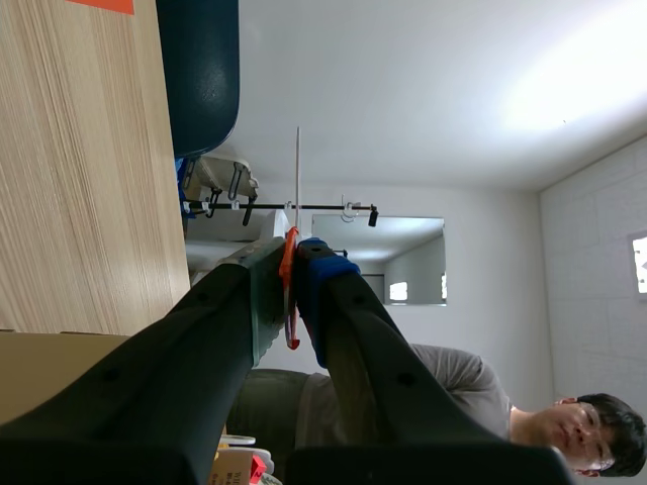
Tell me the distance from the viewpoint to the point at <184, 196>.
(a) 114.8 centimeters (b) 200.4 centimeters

b

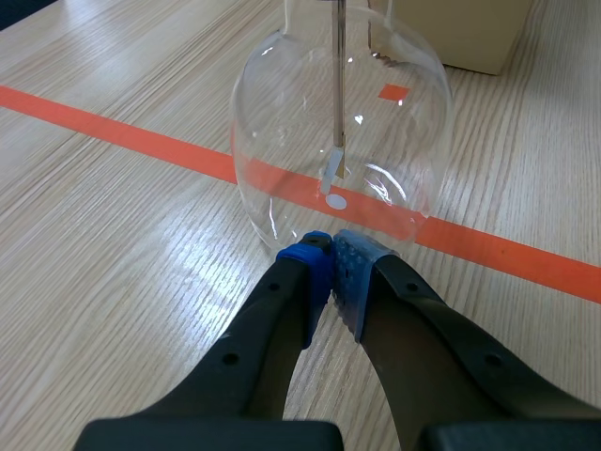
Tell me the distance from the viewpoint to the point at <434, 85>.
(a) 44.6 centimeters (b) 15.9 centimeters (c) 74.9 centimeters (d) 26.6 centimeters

d

